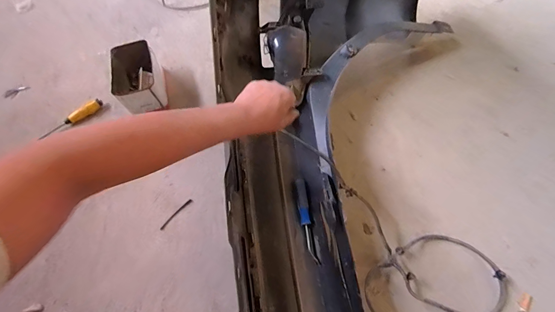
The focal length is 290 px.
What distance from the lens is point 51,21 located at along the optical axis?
991mm

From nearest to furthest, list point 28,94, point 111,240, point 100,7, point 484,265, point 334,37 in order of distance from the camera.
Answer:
point 484,265 → point 111,240 → point 334,37 → point 28,94 → point 100,7

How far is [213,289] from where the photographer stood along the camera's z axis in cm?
60.7

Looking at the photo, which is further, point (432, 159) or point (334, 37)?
point (334, 37)

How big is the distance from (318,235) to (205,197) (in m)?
0.283

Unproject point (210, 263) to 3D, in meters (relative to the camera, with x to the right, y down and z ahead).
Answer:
(-0.147, 0.236, 0.633)

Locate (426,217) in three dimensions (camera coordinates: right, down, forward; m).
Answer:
(0.328, 0.136, 0.637)

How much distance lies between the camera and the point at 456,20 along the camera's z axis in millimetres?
880

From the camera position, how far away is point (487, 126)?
0.742 metres

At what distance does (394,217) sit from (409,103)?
319mm

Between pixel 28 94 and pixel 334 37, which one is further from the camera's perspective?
pixel 28 94

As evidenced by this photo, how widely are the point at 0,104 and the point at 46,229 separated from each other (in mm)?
945

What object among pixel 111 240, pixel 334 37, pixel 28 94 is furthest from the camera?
pixel 28 94

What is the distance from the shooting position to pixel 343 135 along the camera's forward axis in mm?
738

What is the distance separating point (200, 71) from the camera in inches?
34.07

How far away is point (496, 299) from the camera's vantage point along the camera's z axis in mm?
556

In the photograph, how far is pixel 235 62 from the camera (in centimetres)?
69.1

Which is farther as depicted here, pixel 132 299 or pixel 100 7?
pixel 100 7

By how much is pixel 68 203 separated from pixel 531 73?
1.065m

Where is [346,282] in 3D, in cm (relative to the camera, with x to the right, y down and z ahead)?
(12.7, 23.4, 53.2)

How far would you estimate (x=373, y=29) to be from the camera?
2.291 ft

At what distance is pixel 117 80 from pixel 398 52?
800 mm

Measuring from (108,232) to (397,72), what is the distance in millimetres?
849
